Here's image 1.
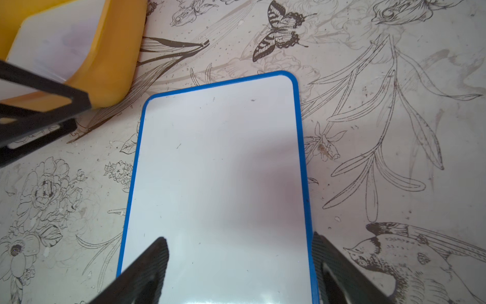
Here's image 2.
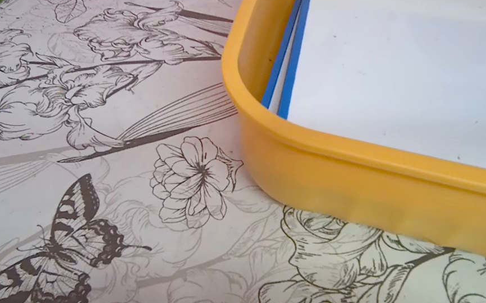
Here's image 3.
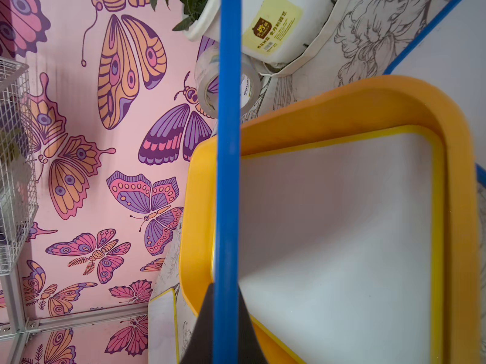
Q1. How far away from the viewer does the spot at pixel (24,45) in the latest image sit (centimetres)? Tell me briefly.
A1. Looks like 28.1 centimeters.

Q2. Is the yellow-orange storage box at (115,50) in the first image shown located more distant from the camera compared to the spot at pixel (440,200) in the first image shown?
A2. yes

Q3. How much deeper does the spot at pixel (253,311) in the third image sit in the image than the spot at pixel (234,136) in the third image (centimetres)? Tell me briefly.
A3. Estimated 24.0 centimeters.

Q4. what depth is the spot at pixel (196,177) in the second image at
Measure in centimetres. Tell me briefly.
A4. Roughly 22.6 centimeters.

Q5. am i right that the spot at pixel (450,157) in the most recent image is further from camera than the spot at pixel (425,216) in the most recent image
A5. no

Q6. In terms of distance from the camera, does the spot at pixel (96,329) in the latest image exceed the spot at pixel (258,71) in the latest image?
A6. yes

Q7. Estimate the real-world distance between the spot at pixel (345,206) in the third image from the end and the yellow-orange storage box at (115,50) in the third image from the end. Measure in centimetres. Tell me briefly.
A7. 31.7 centimeters or so.

